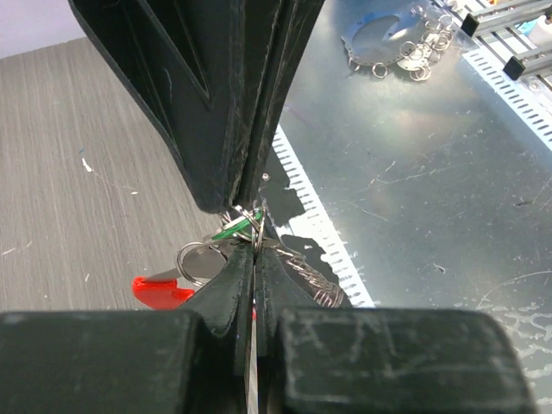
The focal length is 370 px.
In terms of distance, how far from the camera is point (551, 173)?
1.700 ft

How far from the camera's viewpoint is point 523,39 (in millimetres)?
646

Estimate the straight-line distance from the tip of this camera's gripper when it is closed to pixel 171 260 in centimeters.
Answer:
32.8

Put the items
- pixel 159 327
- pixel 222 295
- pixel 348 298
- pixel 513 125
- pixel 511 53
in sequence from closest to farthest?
1. pixel 159 327
2. pixel 222 295
3. pixel 348 298
4. pixel 513 125
5. pixel 511 53

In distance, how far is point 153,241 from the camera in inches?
18.21

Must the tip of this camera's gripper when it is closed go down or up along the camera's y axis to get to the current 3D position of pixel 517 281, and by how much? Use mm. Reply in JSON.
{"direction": "down", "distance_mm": 69}

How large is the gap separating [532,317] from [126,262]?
18.67 inches

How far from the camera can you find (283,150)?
0.530 metres

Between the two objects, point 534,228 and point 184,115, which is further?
point 534,228

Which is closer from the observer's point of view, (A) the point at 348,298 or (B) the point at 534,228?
(A) the point at 348,298

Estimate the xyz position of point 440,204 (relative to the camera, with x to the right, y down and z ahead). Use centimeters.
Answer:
(21.2, -0.3, 49.2)

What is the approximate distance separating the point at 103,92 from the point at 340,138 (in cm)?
38.0

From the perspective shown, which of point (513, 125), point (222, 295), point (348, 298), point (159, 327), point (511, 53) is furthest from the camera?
point (511, 53)

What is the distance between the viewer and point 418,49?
627mm

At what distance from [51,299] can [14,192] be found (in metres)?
0.174

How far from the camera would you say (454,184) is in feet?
1.665

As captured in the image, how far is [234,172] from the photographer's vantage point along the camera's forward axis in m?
0.109

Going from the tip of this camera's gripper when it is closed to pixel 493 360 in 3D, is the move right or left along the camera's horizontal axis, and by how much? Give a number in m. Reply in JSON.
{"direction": "right", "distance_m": 0.028}

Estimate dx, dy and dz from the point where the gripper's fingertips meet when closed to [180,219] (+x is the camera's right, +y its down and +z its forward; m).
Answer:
(-0.114, -0.002, 0.329)

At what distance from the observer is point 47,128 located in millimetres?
546

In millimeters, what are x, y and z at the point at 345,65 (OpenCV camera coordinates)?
(112, -229, 612)

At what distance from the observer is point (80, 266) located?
0.445 metres

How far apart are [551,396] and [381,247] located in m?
0.221

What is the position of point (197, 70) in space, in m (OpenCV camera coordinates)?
(-0.021, -0.037, 0.100)

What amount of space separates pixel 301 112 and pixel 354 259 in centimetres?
24.0

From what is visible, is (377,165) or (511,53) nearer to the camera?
(377,165)

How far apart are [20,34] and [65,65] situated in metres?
0.102
